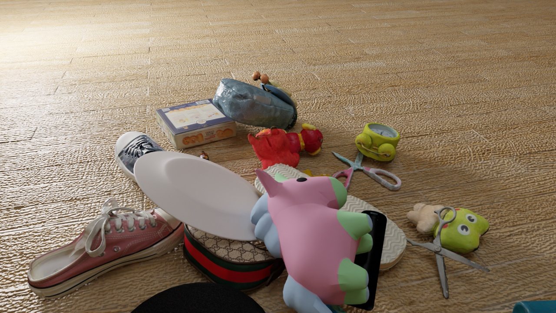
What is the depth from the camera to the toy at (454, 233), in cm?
64.0
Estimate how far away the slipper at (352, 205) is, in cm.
64.8
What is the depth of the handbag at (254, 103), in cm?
90.4
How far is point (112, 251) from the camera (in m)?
0.539
